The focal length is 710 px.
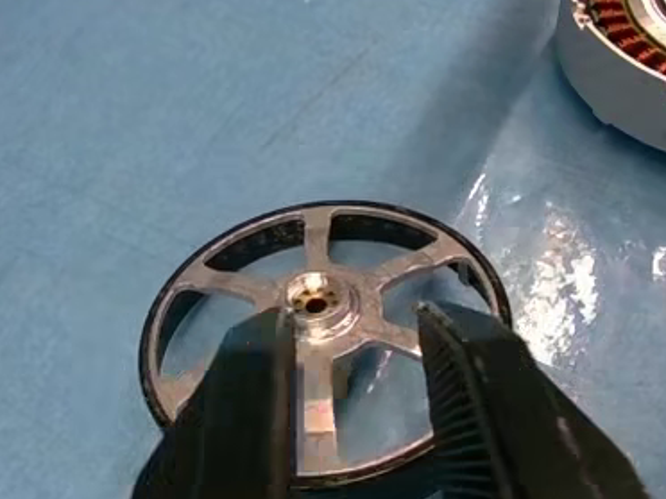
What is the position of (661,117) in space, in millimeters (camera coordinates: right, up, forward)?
(86, 35, 189)

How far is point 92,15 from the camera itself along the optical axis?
0.259 metres

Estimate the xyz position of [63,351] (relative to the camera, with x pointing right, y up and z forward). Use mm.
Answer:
(-74, -28, 191)

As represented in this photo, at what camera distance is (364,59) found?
0.235 metres

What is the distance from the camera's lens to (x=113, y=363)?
188mm

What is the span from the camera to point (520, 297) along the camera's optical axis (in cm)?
18.7

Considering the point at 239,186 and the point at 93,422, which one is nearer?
the point at 93,422

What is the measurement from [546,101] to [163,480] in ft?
0.607

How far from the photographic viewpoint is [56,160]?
0.225 metres

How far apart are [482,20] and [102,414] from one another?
0.173m

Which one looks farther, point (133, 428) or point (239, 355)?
point (133, 428)

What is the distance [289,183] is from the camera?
212 millimetres

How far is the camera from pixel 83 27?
10.07 inches

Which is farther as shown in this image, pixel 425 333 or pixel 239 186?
pixel 239 186

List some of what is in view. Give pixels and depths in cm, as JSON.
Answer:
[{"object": "rotor", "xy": [326, 337], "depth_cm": 15.5}]

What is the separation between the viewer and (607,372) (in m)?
0.176

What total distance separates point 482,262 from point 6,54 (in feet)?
0.629

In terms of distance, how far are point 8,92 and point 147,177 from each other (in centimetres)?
7.1
